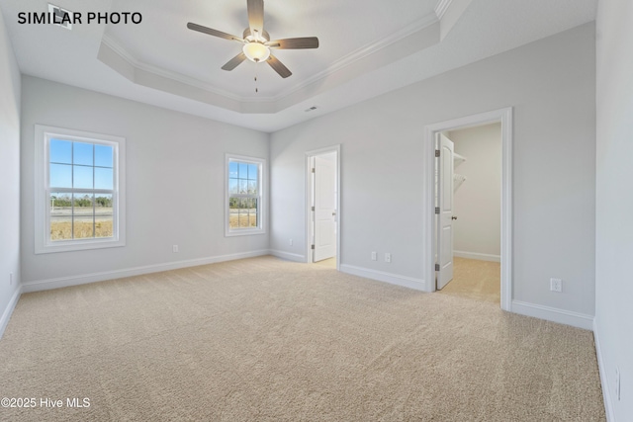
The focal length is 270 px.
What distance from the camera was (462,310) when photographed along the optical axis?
9.52 ft

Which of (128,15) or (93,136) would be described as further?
(93,136)

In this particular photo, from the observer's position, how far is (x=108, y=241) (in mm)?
4066

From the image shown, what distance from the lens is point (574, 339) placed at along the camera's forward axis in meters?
2.26

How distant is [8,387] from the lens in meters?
1.67

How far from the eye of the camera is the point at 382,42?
124 inches

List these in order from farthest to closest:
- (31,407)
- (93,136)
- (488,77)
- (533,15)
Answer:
1. (93,136)
2. (488,77)
3. (533,15)
4. (31,407)

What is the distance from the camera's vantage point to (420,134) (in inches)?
141

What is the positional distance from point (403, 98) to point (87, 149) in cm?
455

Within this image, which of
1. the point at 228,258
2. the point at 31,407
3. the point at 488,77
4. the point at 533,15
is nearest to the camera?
the point at 31,407

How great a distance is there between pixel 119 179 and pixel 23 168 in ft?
3.25

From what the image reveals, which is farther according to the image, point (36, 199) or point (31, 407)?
point (36, 199)

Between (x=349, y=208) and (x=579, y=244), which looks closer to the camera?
(x=579, y=244)

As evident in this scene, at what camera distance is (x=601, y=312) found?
1887mm

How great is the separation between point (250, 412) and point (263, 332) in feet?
3.03

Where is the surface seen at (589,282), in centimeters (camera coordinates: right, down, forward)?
(243, 63, 243)

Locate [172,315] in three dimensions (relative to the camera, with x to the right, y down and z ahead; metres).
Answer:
(-1.46, 1.06, 2.77)

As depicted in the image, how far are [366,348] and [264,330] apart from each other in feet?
2.97

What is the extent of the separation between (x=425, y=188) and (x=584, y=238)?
1555 mm

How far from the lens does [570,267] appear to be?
2.54 meters

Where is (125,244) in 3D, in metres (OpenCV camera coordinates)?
(-2.93, 0.52, 4.20)

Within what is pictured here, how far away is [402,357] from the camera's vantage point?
6.65ft

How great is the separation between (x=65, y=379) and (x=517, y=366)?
9.91 feet
